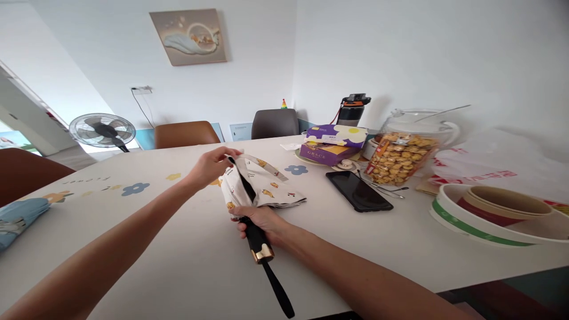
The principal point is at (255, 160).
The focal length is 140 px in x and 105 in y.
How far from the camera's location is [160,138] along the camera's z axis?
36.31 inches

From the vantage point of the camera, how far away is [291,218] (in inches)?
11.86

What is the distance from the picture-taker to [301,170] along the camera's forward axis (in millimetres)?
488

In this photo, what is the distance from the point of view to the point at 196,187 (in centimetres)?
23.5

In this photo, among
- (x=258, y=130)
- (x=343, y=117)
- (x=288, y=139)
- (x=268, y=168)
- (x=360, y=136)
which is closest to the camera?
(x=268, y=168)

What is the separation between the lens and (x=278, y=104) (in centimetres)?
161.0

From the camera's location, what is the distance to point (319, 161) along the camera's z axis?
475 mm

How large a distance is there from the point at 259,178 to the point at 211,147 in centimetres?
49.4

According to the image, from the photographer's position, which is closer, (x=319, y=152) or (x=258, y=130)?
(x=319, y=152)

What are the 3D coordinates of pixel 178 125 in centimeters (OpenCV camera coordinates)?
(-53.5, -32.1, 95.6)

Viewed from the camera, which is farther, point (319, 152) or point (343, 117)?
point (343, 117)

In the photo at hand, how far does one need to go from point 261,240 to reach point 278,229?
0.116 feet

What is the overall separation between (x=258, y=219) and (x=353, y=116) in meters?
0.641

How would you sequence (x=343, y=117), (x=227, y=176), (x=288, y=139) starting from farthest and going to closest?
(x=288, y=139), (x=343, y=117), (x=227, y=176)

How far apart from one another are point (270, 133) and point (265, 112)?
256mm

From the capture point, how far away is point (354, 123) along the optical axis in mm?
595

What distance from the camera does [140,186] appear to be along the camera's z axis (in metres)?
0.474

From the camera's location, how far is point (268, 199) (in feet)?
1.010

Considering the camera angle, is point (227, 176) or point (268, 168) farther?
point (227, 176)

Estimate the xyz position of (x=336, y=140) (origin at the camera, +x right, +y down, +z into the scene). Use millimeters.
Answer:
(265, -89, 455)

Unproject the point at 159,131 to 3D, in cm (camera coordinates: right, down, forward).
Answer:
(-65.1, -25.8, 92.5)

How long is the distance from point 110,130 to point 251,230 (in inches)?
73.21

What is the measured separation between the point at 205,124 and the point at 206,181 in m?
0.924
